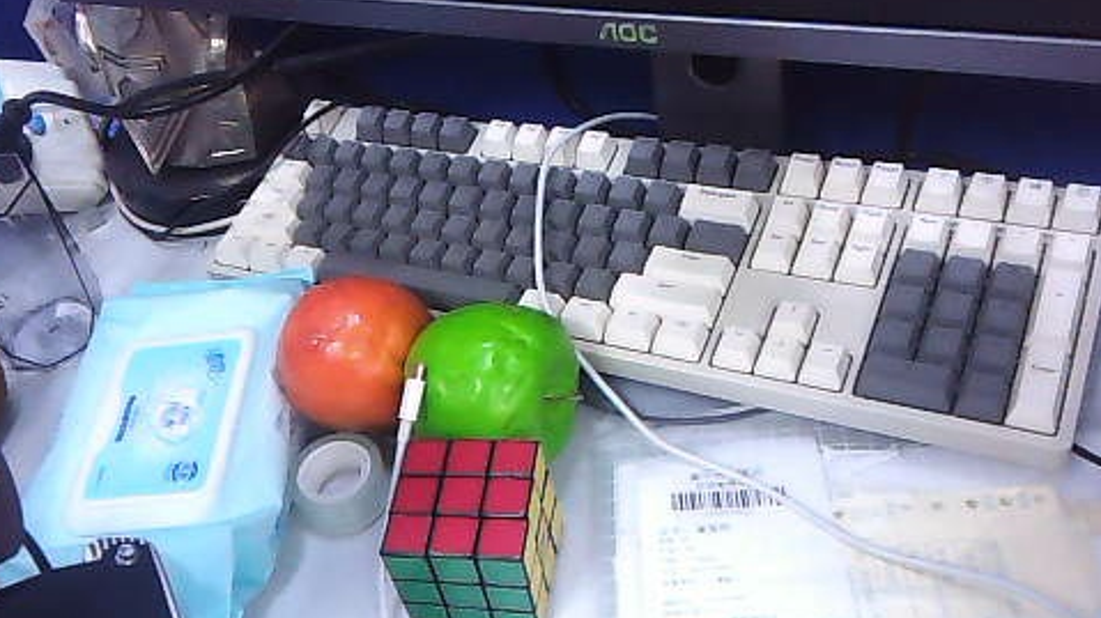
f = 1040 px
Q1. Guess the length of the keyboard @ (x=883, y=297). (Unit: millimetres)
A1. Somewhere around 436 mm.

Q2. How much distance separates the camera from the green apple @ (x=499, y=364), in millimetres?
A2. That's 441 mm.

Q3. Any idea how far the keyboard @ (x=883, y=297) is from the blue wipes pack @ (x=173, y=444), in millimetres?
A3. They're about 329 mm apart.

